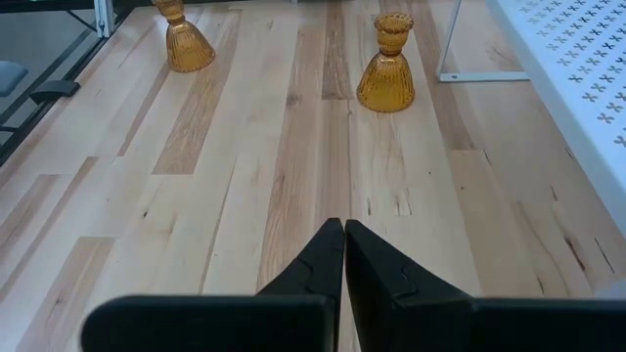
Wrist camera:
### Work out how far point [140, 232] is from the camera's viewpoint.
Around 29.3 cm.

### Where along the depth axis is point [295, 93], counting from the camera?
Around 40.2 cm.

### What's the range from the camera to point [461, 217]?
Around 27.8 cm.

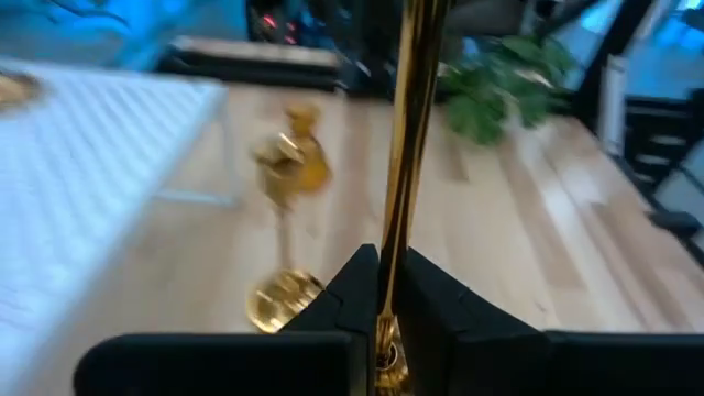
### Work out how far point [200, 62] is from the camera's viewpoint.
Around 66.3 cm.

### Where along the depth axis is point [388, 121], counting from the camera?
Around 60.1 cm.

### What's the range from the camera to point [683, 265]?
Around 40.1 cm.

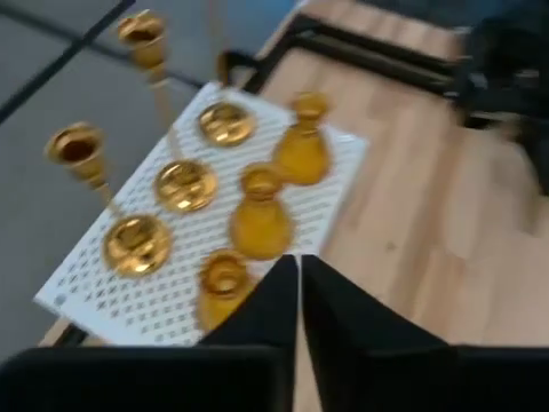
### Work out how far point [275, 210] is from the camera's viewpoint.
Around 34.4 cm.

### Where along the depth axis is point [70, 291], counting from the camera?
Around 34.6 cm.

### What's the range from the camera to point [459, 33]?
Around 78.9 cm.

